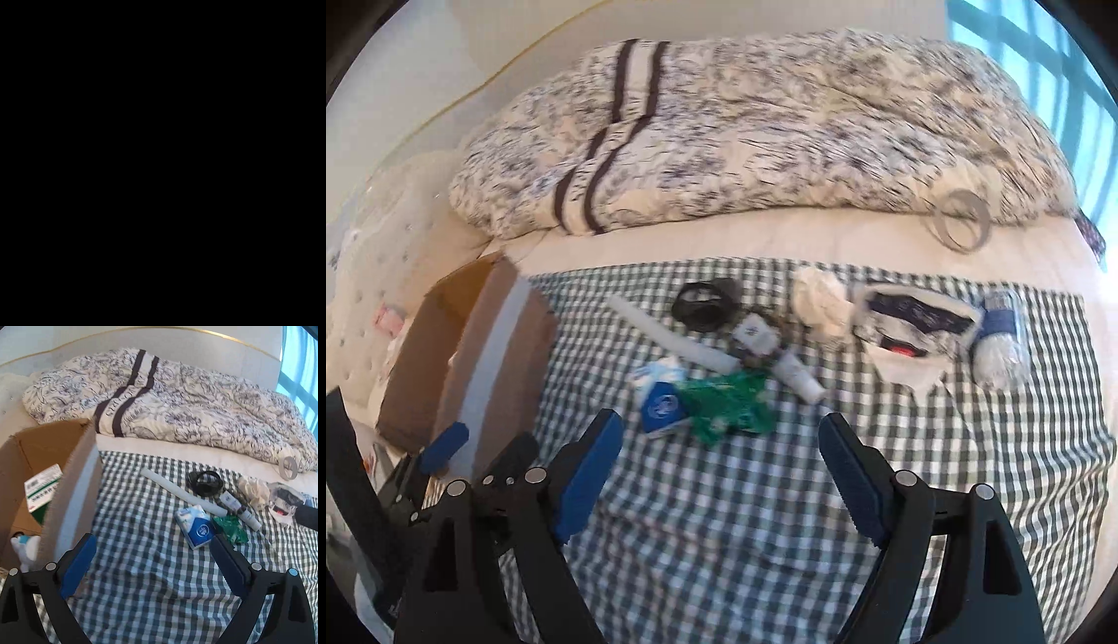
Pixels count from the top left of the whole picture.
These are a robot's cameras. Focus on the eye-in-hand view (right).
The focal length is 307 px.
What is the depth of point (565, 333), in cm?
40.1
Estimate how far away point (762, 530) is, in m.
0.208
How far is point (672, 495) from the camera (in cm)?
24.3
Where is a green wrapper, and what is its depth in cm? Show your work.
Pixel: (727, 401)
Endpoints: (687, 416), (766, 398)
Size in pixels = √((766 - 687)² + (416 - 398)²) = 81 px
Physical size ≈ 7.4 cm
Depth = focal length × physical size / size in pixels = 307 × 7.4 / 81 = 28.0 cm
